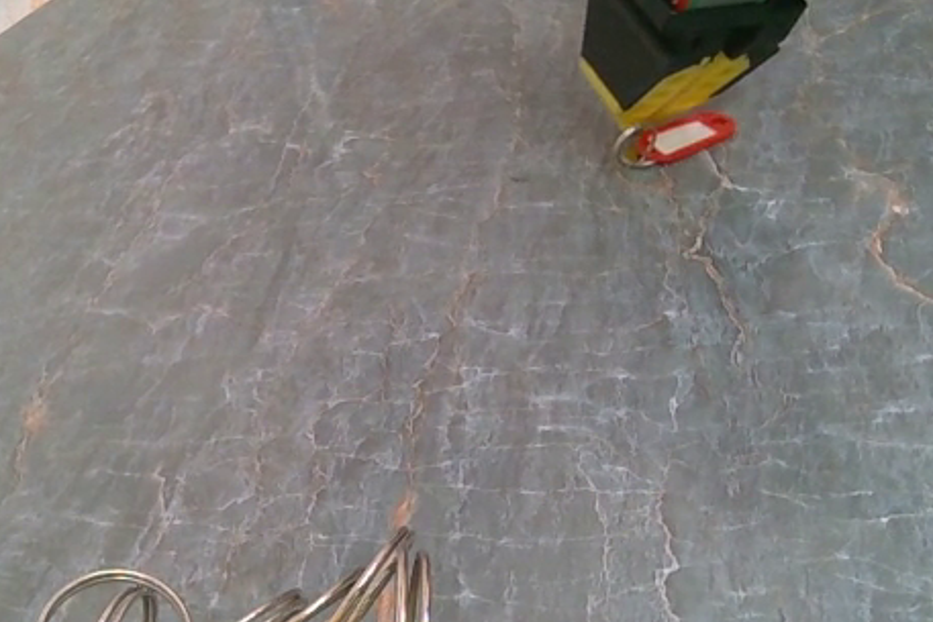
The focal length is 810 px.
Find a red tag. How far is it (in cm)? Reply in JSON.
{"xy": [676, 139], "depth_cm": 35.4}
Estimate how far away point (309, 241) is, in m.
0.375
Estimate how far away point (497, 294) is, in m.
0.328
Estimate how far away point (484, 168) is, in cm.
38.5
